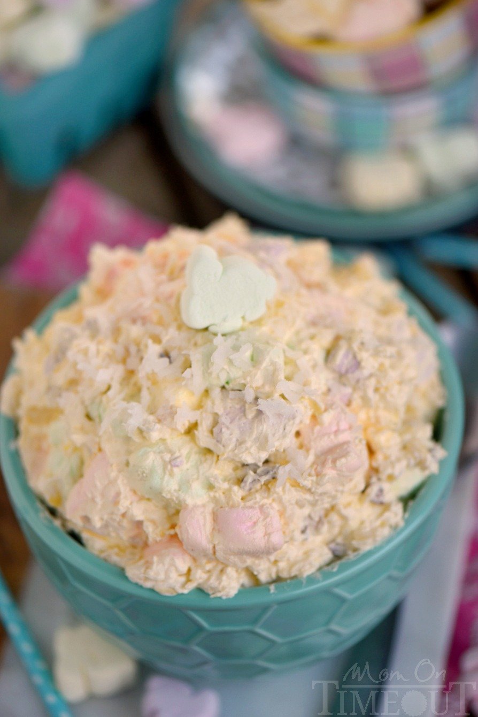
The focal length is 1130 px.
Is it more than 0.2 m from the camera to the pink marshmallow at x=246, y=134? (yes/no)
Yes

